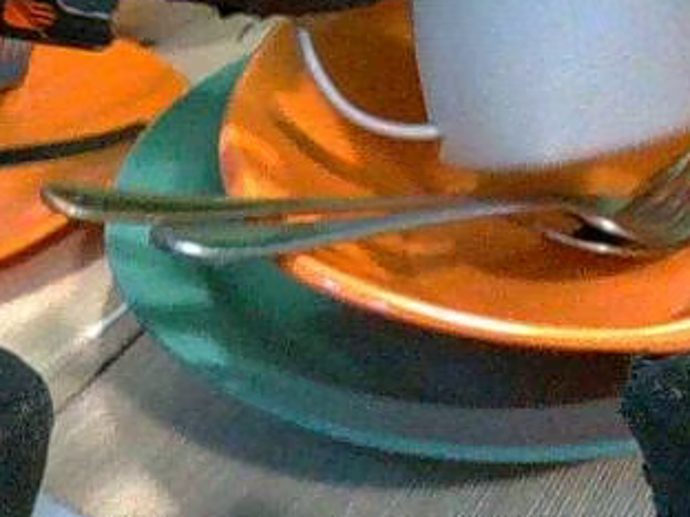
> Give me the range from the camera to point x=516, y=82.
223 mm
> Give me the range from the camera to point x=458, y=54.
229 mm
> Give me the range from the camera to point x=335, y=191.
250 mm
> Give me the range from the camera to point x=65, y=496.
214 mm
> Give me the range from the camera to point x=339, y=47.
272 mm
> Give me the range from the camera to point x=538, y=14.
218 mm
